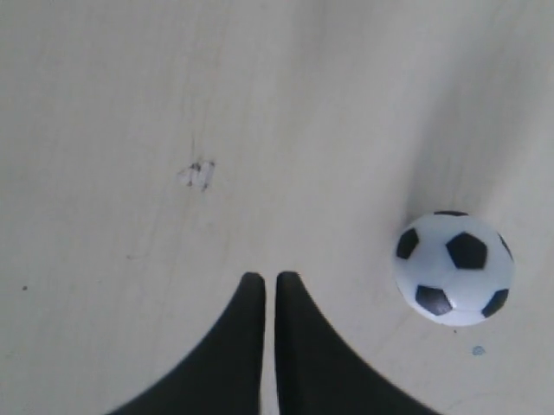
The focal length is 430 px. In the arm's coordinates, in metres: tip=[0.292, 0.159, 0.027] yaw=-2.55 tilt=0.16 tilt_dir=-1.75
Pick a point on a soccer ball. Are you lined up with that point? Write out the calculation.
Soccer ball: at (454, 269)
Going straight down, the gripper lands at: (263, 259)
Gap right in the picture ~ 0.051 m
Gap up in the picture ~ 0.010 m, after correcting for the viewing angle (in raw pixels, the point is below the landing spot)
Picture right, in the arm's axes = (cos(yaw), sin(yaw)) = (cos(-2.55), sin(-2.55)) = (-0.830, -0.558)
Picture up, in the arm's axes = (-sin(yaw), cos(yaw)) = (0.558, -0.830)
Move = gap right * picture right + gap up * picture up = 0.051 * (-0.830, -0.558) + 0.010 * (0.558, -0.830) = (-0.037, -0.037) m
Goal = tip + move = (0.292, 0.159) + (-0.037, -0.037) = (0.255, 0.122) m
Length of the move = sqrt((-0.037)**2 + (-0.037)**2) = 0.052 m
Lined up (within 0.02 m)? 0.052 >= 0.02, so no
